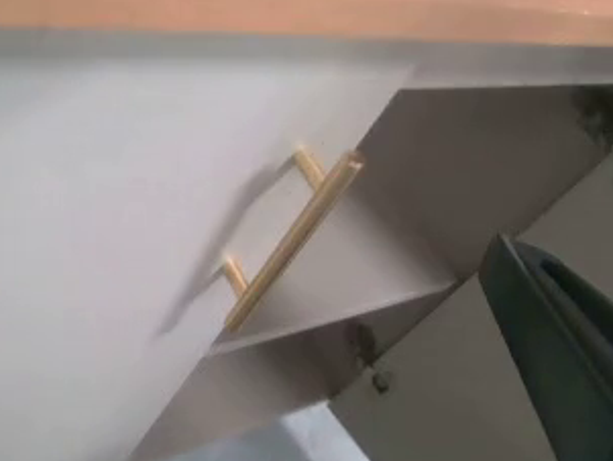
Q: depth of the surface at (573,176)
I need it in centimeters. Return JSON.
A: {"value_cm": 70.5}
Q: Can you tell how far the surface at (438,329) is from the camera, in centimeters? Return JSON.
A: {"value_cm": 81.4}
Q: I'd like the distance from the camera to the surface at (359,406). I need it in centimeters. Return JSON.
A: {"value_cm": 91.0}
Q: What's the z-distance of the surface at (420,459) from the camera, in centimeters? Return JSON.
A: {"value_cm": 86.2}
